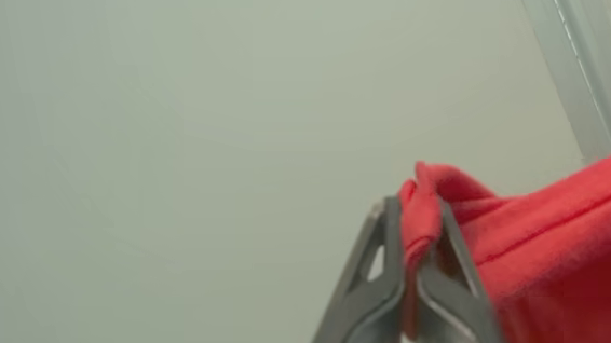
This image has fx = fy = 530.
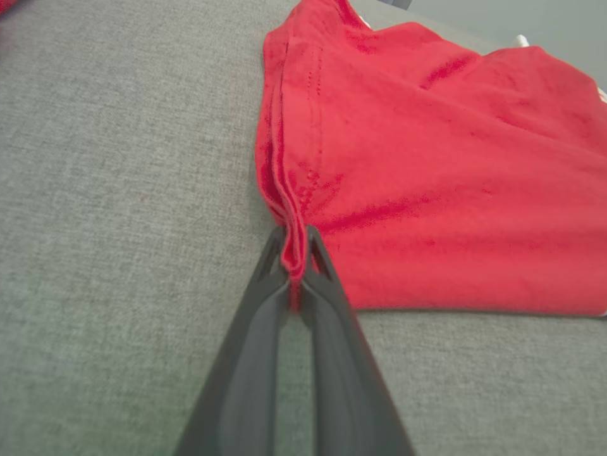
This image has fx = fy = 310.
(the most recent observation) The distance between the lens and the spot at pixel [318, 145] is 13.1 centimetres.
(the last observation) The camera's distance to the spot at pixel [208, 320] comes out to 9.3 centimetres.
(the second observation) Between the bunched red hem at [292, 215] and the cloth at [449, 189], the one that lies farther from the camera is the cloth.
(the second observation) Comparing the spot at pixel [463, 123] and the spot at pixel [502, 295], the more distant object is the spot at pixel [463, 123].
